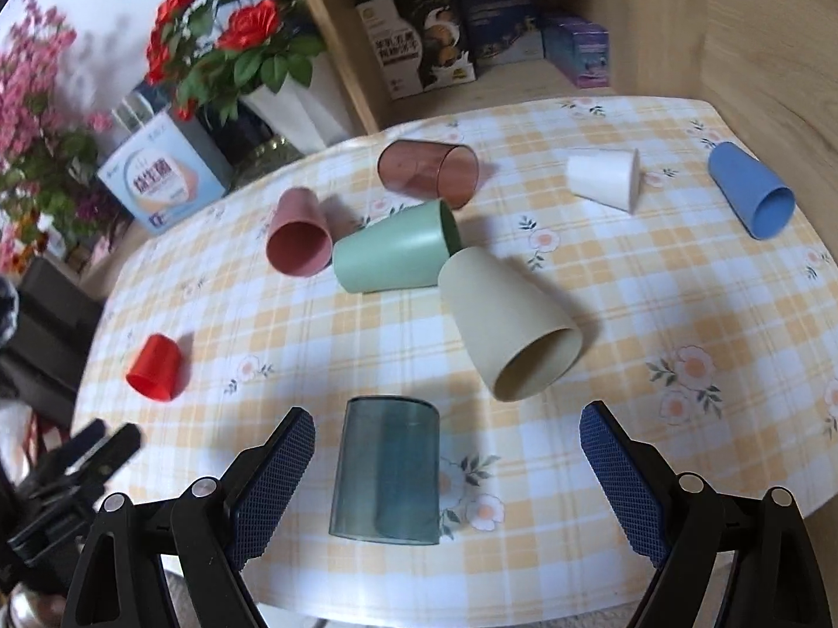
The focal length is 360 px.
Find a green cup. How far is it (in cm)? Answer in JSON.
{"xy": [402, 251], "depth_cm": 28.7}
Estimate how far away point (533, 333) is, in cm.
20.7
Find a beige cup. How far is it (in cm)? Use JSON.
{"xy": [523, 341], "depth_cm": 20.7}
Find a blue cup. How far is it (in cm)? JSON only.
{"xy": [737, 166], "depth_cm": 26.5}
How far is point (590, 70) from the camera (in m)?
0.490
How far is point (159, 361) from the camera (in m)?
0.329
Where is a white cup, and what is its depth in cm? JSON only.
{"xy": [607, 177], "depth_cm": 29.6}
